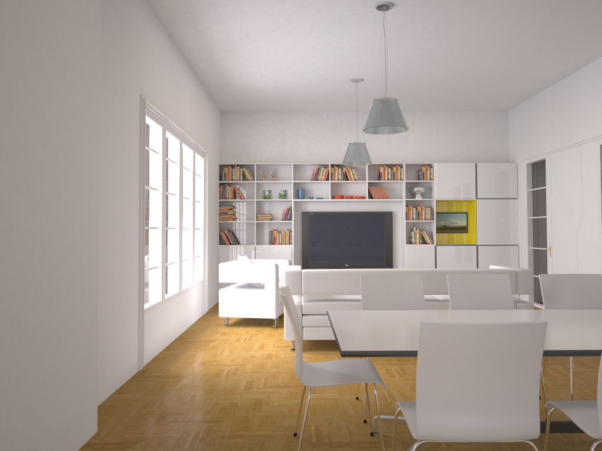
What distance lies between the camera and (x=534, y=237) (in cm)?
906

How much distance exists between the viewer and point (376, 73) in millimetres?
7416

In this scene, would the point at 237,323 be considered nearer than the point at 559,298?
No

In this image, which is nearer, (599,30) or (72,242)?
(72,242)

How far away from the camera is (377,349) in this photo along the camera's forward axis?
2.37 meters

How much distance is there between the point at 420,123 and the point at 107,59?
22.6 feet

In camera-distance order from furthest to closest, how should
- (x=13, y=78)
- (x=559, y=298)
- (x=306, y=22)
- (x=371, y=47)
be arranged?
(x=371, y=47) > (x=306, y=22) > (x=559, y=298) > (x=13, y=78)

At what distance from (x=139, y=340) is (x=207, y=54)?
146 inches

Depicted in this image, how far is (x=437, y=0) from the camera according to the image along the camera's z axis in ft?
16.6

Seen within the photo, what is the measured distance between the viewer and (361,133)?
9730 mm

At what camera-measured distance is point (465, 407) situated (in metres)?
1.97

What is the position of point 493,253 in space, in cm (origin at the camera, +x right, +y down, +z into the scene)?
(343, 69, 928)

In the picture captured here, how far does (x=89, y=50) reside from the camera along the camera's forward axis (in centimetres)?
319

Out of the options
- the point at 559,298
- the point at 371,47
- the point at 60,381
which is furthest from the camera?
the point at 371,47

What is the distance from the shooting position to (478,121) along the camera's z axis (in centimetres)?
974

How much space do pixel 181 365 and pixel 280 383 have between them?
1115mm

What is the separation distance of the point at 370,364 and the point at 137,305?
97.8 inches

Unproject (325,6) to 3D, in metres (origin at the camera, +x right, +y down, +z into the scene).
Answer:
(0.25, -2.08, 5.18)

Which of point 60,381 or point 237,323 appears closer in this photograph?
point 60,381

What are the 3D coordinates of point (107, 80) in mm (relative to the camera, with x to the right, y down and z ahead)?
(-1475, -1023, 3981)

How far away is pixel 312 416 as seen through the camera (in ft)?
11.7

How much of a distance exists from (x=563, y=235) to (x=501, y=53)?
294 cm

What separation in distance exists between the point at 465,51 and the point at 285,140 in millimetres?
4021
